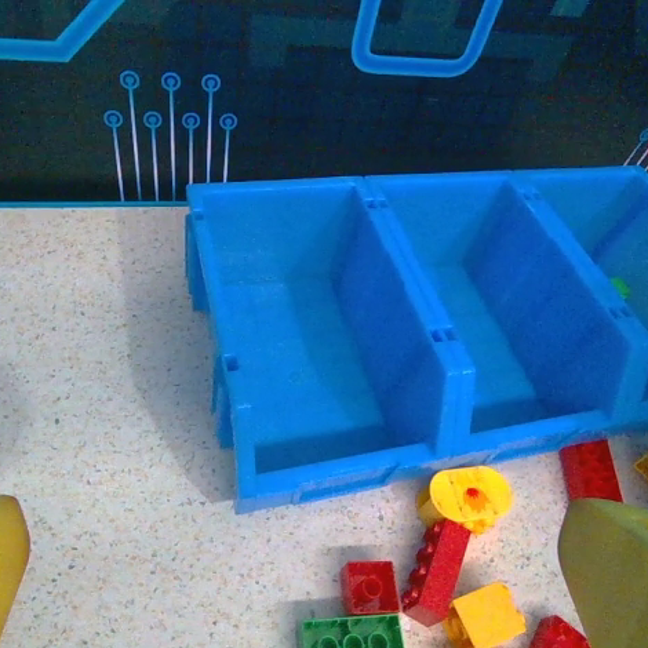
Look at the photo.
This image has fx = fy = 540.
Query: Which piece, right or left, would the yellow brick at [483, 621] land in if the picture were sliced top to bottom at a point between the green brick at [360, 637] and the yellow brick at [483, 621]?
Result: right
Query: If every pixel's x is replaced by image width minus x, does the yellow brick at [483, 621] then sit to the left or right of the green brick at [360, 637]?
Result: left
